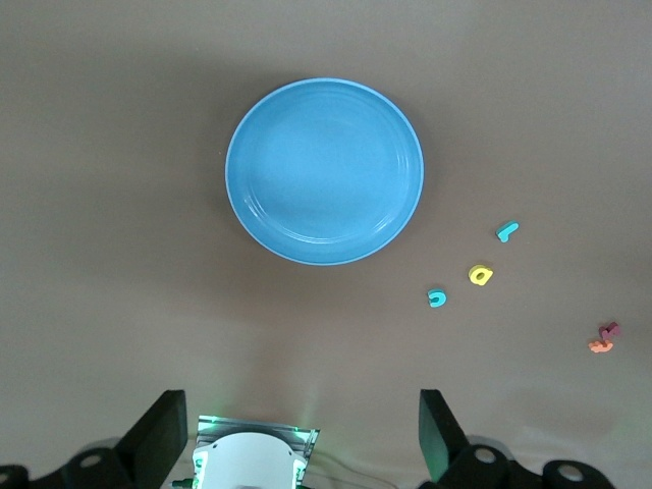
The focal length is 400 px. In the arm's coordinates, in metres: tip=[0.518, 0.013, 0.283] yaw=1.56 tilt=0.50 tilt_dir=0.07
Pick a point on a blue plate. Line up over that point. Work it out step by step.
Blue plate: pixel (324, 158)
Going straight down, the gripper lands at: (305, 156)
Gap right in the image ≈ 0.020 m
Gap up in the image ≈ -0.004 m
Image right, in the arm's axes = (cos(yaw), sin(yaw)) = (cos(1.56), sin(1.56)) = (0.011, 1.000)
Image up, in the arm's axes = (-sin(yaw), cos(yaw)) = (-1.000, 0.011)
Move = gap right · image right + gap up · image up = 0.020 · (0.011, 1.000) + (-0.004) · (-1.000, 0.011) = (0.004, 0.020) m
New position = tip + move = (0.518, 0.013) + (0.004, 0.020) = (0.522, 0.033) m
Length of the move = √(0.004² + 0.020²) = 0.02040 m
Lined up before moving (within 0.02 m)? 0.02040 ≥ 0.02, so no
